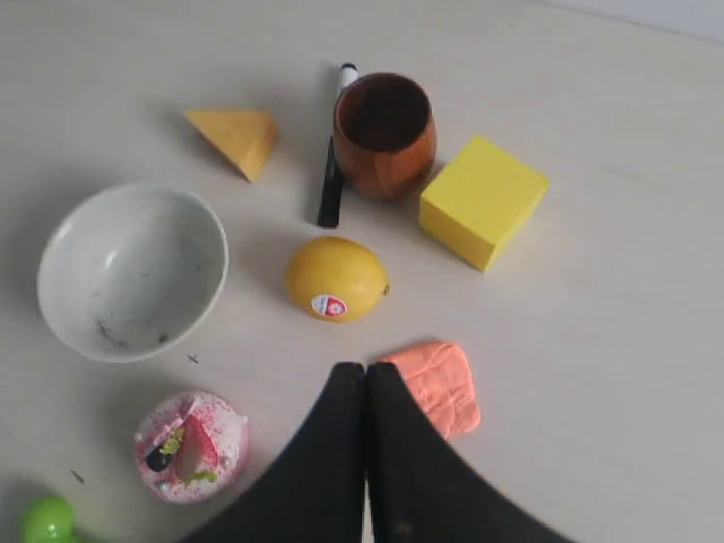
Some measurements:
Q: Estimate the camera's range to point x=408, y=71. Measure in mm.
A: It's roughly 497 mm from the lens.
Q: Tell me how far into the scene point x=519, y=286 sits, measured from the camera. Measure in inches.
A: About 16.4 in from the camera.
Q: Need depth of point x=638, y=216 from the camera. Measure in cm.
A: 42.9 cm from the camera.
